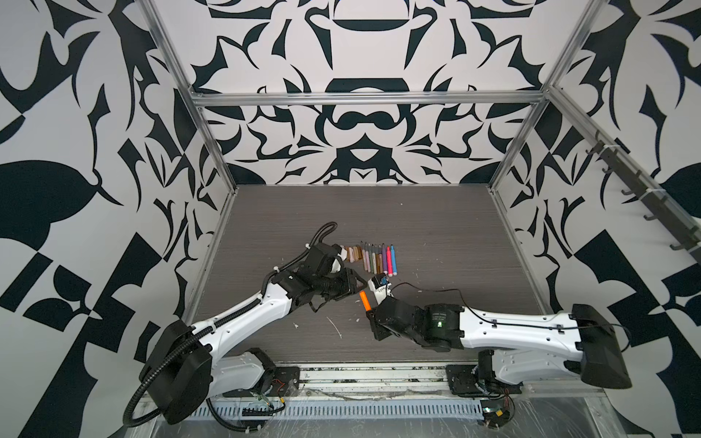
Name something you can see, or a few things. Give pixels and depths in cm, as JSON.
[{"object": "small green circuit board", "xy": [496, 418], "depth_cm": 71.1}, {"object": "white slotted cable duct", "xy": [295, 409], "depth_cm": 71.2}]
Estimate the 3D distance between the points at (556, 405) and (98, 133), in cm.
129.2
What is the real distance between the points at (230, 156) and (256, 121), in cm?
22.0
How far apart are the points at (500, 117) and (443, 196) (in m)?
0.387
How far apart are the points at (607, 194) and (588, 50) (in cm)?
42.4
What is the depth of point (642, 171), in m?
0.628
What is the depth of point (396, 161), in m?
1.178
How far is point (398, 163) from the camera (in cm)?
119.1
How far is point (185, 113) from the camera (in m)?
0.959
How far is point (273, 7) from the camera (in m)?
0.762
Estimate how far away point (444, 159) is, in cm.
117.3
